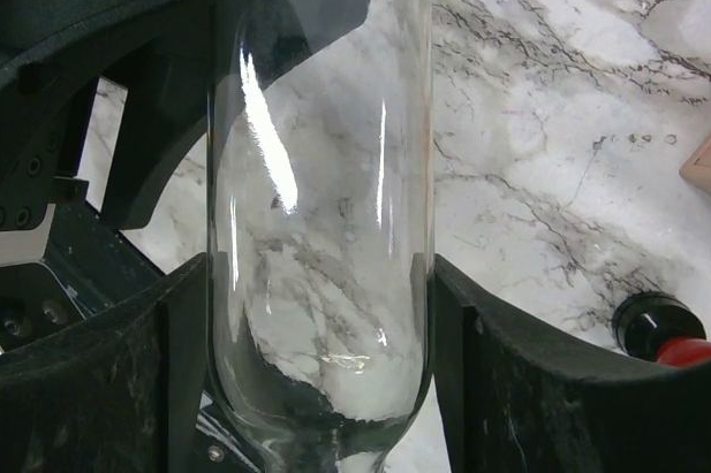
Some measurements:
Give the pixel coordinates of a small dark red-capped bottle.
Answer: x=670, y=336
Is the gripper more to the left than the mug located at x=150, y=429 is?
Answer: not visible
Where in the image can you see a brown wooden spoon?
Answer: can't see any brown wooden spoon
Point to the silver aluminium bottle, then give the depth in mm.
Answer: no silver aluminium bottle in view
